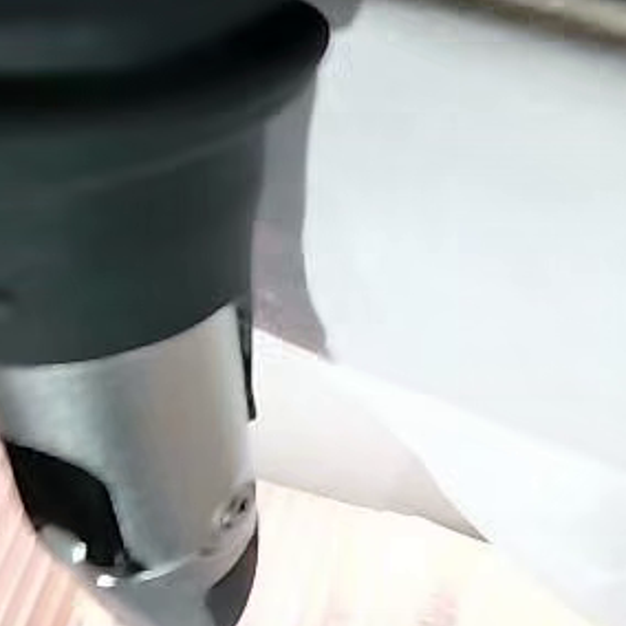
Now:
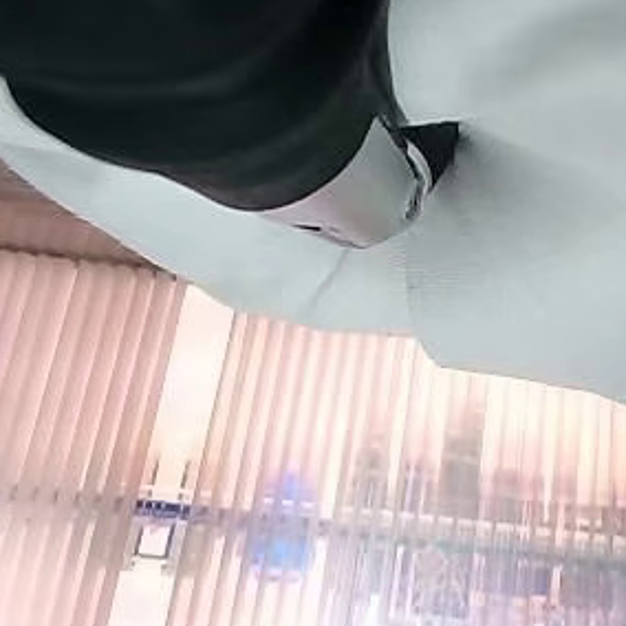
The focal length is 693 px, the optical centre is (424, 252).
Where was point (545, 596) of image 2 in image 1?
out of view
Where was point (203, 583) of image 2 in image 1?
out of view
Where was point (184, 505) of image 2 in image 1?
out of view
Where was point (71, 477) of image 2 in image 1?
out of view
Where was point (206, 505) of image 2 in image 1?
out of view
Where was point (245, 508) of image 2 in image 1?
out of view
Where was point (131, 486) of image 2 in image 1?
out of view
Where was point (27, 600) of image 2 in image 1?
out of view
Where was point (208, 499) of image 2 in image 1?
out of view
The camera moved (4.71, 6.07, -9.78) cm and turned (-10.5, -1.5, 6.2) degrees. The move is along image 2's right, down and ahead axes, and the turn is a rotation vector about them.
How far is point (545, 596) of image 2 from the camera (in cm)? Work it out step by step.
Match in image 1: out of view, so can't triangulate
Depth: about 175.9 cm
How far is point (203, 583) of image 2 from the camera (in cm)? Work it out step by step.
Match in image 1: out of view, so can't triangulate
Depth: about 173.4 cm
